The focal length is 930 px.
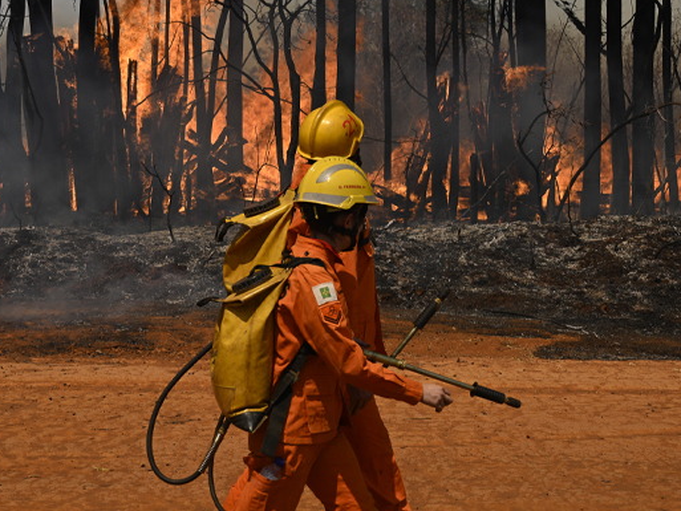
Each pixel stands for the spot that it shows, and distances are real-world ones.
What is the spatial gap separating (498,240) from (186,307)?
17.8ft

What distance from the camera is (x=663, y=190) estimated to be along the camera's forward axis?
88.8 feet

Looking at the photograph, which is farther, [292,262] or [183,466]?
[183,466]

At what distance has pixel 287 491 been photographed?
3452 millimetres

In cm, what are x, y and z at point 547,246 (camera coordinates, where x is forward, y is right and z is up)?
(1523, 332, 17)

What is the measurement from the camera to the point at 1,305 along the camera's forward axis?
1313cm

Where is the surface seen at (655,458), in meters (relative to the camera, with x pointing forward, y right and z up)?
(6.35, 2.05, -1.32)

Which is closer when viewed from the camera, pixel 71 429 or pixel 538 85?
pixel 71 429

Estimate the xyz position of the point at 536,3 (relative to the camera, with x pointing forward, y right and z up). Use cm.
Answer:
(1970, 417, 539)

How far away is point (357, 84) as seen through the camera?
51976 mm

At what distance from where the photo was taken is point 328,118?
18.0 feet

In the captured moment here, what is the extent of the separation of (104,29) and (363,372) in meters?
18.7

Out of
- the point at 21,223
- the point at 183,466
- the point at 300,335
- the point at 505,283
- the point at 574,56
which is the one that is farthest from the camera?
the point at 574,56

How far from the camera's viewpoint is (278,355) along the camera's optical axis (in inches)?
138

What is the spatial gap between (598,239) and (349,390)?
40.0 feet

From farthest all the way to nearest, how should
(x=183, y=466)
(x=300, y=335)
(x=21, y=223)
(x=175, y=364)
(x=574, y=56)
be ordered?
(x=574, y=56)
(x=21, y=223)
(x=175, y=364)
(x=183, y=466)
(x=300, y=335)

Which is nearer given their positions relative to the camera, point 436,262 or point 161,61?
point 436,262

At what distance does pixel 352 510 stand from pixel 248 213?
4.36 ft

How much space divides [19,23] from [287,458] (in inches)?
652

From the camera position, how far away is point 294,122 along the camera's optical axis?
1932 cm

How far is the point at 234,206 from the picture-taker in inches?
770

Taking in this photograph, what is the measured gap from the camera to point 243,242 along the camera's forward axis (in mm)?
3961

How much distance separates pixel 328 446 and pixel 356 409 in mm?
226
